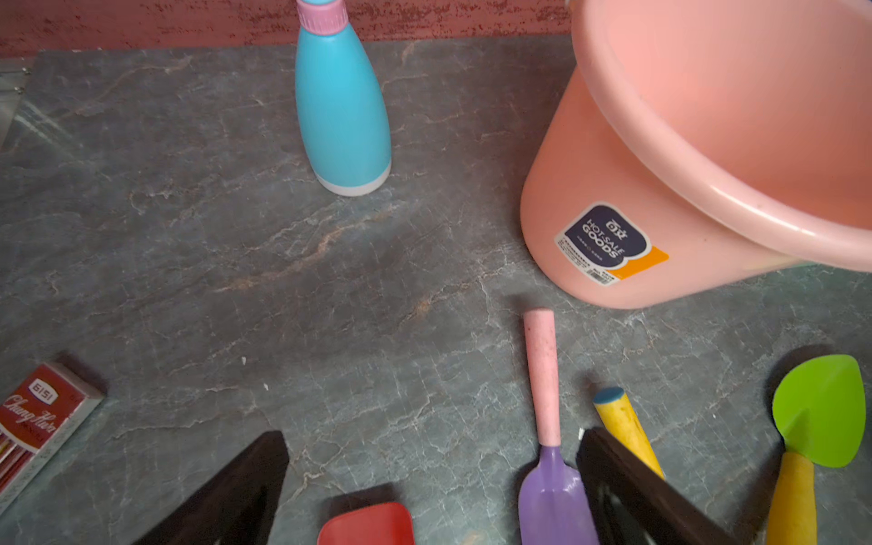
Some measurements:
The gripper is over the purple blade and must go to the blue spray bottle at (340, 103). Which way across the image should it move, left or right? Left
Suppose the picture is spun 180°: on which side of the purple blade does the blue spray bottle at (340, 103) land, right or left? Right
